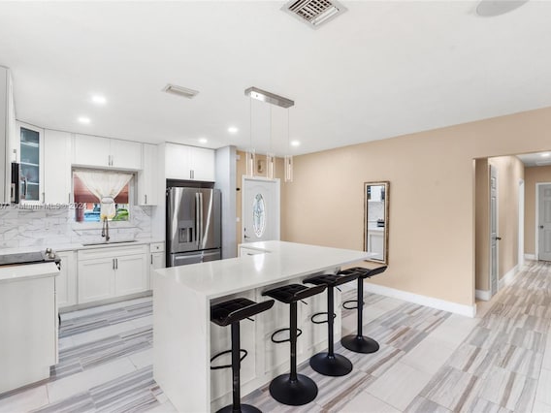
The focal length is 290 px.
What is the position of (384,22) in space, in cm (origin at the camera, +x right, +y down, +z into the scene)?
(64, -108, 171)

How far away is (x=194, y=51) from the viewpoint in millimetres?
2018

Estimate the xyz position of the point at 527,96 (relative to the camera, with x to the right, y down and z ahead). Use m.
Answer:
(2.43, -1.06, 2.83)

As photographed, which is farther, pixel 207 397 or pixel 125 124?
pixel 125 124

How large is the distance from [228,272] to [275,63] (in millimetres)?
1654

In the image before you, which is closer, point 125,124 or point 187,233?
point 125,124

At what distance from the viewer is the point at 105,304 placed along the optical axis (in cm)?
417

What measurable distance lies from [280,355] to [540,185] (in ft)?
26.3

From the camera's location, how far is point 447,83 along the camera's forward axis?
8.35ft

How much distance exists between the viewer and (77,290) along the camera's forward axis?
12.9 feet

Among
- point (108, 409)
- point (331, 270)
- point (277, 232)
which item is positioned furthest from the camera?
point (277, 232)

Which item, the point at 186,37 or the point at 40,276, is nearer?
the point at 186,37

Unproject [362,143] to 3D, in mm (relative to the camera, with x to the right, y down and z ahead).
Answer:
(1453, -1048, 4893)

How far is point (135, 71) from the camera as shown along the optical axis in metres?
2.28

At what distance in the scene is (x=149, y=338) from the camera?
3133 millimetres

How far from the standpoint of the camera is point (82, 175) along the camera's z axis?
4.34 m

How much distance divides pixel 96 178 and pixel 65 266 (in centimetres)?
137

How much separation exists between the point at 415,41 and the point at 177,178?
3.84 metres

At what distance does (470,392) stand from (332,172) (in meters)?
3.76

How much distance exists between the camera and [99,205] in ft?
14.8

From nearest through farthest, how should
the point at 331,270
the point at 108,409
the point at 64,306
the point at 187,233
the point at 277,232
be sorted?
the point at 108,409
the point at 331,270
the point at 64,306
the point at 187,233
the point at 277,232

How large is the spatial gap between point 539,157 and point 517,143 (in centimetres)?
342

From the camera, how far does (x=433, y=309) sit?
397 centimetres
